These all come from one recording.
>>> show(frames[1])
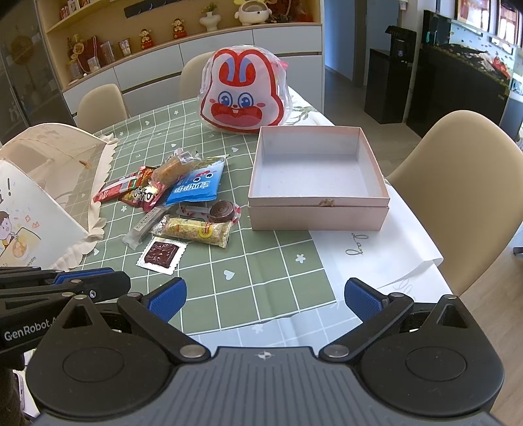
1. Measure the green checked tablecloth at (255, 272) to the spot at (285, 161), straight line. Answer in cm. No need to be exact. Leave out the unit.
25
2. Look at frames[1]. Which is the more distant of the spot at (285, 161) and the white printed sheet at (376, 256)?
spot at (285, 161)
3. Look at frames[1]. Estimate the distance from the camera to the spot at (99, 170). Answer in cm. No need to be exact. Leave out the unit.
53
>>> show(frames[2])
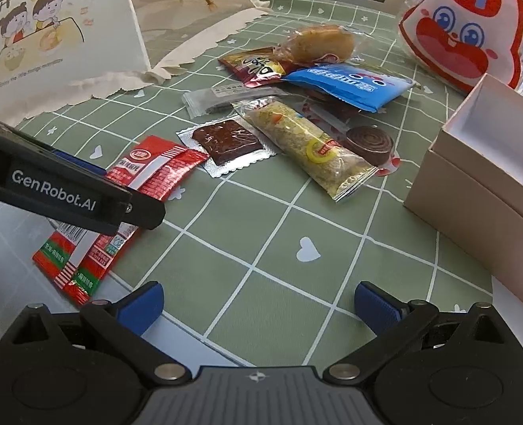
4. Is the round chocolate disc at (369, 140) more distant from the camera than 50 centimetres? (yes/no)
No
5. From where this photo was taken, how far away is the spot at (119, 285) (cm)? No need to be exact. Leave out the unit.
16
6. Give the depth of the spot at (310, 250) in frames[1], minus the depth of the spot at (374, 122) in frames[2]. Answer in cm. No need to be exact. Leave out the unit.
8
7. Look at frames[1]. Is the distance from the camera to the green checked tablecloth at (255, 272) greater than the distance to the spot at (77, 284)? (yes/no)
Yes
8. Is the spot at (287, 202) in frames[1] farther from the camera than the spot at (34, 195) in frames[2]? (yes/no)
Yes
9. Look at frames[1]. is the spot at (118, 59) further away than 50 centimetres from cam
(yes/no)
Yes
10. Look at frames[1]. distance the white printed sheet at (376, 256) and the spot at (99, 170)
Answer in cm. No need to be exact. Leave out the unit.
66
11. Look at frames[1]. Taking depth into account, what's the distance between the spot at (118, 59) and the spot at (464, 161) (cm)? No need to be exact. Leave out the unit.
191
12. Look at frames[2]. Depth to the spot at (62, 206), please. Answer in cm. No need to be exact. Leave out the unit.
9
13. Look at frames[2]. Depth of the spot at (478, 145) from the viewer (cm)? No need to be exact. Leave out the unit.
25
